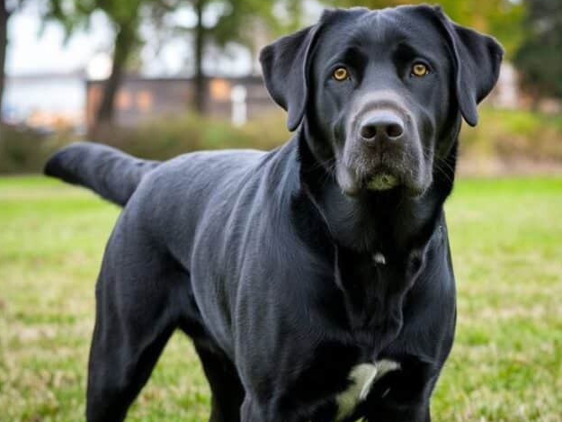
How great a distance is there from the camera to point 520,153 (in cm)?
2620

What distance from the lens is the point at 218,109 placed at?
41313 millimetres

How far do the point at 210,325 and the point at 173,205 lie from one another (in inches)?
22.9

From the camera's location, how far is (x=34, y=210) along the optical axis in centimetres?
1907

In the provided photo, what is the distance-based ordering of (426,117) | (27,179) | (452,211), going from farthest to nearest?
1. (27,179)
2. (452,211)
3. (426,117)

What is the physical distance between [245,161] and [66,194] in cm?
1993

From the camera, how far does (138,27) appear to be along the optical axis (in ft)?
112

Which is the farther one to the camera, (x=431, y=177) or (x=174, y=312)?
(x=174, y=312)

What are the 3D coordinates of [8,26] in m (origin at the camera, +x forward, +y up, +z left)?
(32.40, 5.58, 8.24)

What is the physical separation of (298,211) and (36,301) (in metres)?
5.93

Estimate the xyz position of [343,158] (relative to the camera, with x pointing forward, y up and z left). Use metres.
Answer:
(3.17, 0.16, -0.19)

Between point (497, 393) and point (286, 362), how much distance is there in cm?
232

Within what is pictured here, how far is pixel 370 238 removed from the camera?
3342 millimetres

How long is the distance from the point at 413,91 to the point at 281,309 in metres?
0.78

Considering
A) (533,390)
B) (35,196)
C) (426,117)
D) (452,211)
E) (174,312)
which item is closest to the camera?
(426,117)

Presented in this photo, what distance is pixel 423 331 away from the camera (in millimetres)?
3346

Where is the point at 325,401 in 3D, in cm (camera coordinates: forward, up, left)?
(328, -59, -14)

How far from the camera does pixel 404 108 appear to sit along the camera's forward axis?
3.11 meters

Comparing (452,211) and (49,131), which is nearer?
(452,211)

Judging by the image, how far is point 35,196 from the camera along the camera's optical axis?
74.6 ft

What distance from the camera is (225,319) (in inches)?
144

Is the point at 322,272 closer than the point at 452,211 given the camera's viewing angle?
Yes

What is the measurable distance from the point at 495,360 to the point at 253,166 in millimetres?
2612
